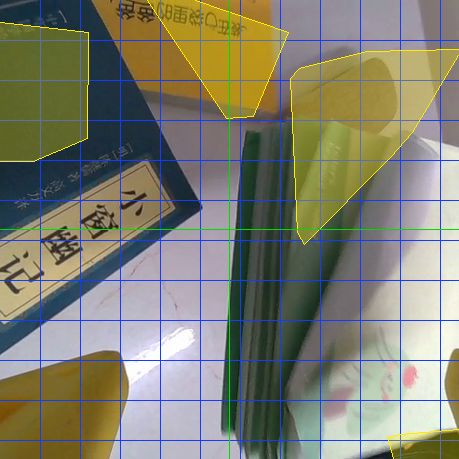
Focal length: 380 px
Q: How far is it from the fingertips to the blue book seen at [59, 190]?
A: 5.2 inches
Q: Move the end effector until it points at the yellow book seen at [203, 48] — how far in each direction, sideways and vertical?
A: left: 1.9 inches, then up: 2.9 inches
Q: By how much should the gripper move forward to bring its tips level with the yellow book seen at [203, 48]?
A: 7.1 inches
